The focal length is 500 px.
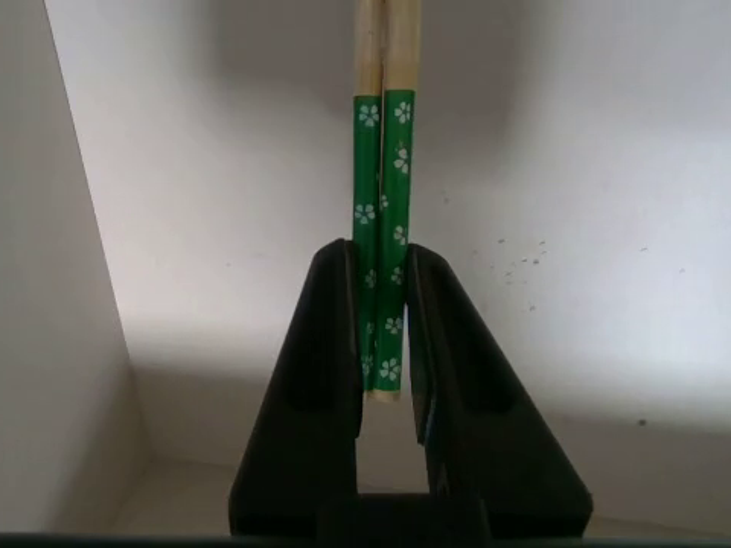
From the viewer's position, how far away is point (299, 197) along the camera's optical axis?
0.162 metres

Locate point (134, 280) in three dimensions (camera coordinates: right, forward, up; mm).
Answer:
(-89, 186, -3)

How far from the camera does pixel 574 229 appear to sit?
158mm

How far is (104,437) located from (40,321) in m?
0.065

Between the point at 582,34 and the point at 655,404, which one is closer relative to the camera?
the point at 582,34

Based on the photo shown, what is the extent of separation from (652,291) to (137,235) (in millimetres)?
178

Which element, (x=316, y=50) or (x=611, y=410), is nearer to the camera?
(x=316, y=50)

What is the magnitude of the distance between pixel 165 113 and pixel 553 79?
11.5 centimetres

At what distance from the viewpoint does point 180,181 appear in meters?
0.164

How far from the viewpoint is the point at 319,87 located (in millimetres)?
144

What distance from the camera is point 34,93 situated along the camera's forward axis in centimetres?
13.8

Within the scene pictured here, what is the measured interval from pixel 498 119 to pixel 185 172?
0.329 feet

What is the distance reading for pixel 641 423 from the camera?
7.66 inches

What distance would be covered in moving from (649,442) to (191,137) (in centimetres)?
20.3

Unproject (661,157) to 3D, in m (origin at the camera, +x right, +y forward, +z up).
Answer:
(0.084, 0.145, 0.033)

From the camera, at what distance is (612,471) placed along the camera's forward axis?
0.207 m

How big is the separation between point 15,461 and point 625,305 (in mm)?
200

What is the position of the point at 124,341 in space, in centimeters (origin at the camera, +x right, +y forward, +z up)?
(-10.1, 20.1, -2.8)

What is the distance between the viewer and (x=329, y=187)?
0.523ft

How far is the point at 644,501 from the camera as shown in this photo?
0.213m
